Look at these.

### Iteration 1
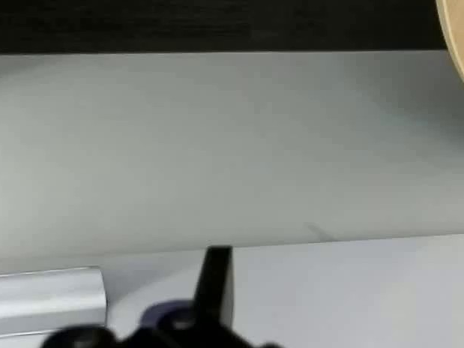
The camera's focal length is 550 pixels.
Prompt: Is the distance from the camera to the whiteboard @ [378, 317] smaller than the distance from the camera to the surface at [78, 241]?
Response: yes


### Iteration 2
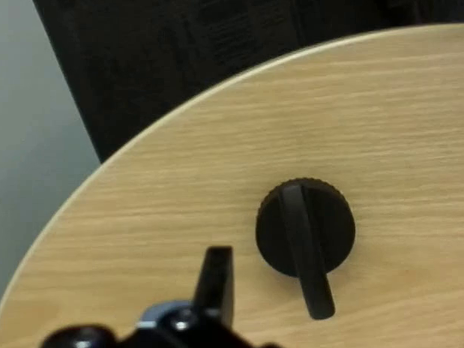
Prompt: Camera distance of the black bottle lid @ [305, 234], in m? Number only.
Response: 0.342

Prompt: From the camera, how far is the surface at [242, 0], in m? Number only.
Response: 1.036

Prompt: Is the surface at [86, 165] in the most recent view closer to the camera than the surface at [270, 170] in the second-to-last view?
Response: no

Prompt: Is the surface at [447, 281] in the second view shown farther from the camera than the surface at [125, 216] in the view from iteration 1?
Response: no


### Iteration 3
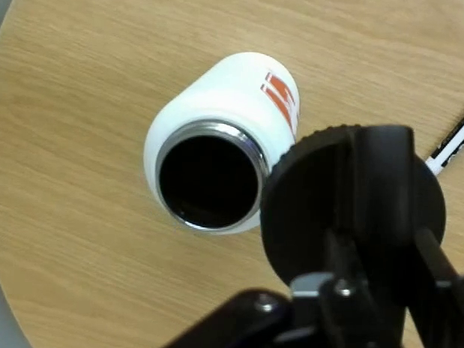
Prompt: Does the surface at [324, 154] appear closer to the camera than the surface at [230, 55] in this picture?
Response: yes

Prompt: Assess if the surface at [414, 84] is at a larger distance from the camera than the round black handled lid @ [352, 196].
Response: yes

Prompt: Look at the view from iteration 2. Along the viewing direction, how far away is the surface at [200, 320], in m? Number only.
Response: 0.115


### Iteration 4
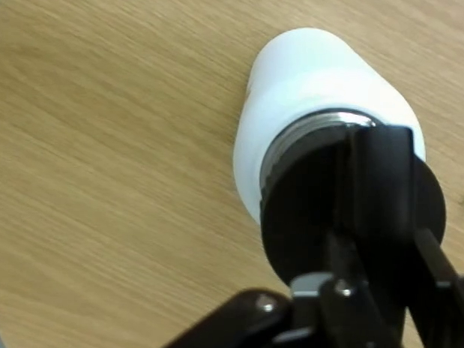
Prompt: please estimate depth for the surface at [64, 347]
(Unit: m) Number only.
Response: 0.538

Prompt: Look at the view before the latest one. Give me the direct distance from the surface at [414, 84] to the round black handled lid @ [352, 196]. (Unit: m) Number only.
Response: 0.360

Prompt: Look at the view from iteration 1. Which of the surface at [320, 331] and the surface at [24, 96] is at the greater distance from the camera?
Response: surface at [24, 96]

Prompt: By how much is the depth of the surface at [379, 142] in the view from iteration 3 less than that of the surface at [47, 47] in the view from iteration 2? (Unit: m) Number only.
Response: 0.837

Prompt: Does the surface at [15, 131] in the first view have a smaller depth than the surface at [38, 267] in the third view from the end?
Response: no

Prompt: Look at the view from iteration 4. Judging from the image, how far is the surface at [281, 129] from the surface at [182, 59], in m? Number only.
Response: 0.219

